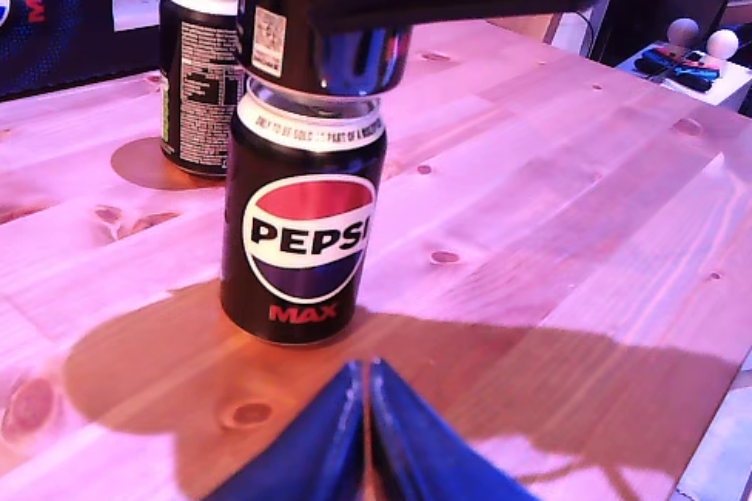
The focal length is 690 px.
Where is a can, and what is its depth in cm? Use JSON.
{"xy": [302, 190], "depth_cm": 26.2}
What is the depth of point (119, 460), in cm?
25.9
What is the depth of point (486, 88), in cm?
63.2
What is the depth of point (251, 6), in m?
0.23
